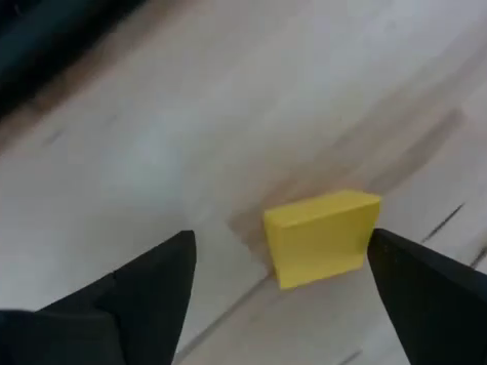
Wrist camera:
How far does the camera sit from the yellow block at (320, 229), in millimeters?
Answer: Seen from the camera, the yellow block at (320, 229) lies at a depth of 95 millimeters.
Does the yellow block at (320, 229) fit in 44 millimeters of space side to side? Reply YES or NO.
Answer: YES
